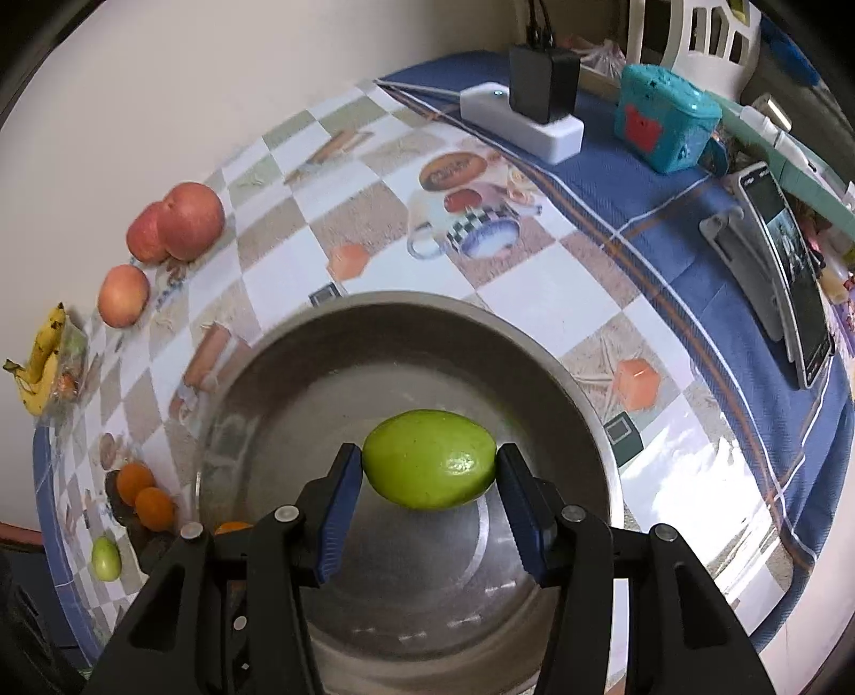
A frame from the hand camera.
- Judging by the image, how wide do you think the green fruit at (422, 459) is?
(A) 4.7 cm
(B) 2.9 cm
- (A) 4.7 cm
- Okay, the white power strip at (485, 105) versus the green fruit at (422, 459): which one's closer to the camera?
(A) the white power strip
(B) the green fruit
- (B) the green fruit
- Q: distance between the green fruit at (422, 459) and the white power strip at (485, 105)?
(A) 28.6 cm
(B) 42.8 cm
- (A) 28.6 cm
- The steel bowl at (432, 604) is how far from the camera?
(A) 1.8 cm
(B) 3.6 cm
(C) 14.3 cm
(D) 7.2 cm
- (C) 14.3 cm
